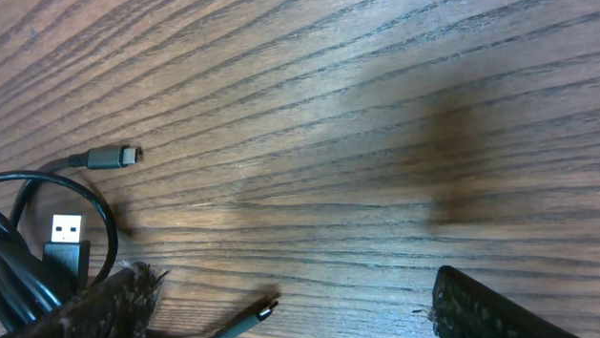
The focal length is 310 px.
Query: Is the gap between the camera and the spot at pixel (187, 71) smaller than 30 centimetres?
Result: yes
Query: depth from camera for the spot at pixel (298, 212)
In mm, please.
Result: The estimated depth of the spot at pixel (298, 212) from the camera is 133 millimetres.
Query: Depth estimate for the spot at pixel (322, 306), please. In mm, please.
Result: Along the camera's viewing axis, the spot at pixel (322, 306) is 140 millimetres out.
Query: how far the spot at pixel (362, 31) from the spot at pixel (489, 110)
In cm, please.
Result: Measured point to point, the spot at pixel (362, 31) and the spot at pixel (489, 110) are 5.0 centimetres apart.
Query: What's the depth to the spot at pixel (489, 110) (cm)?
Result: Relative to the camera, the spot at pixel (489, 110) sits at a depth of 10.1 centimetres.
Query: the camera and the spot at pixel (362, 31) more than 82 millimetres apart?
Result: yes
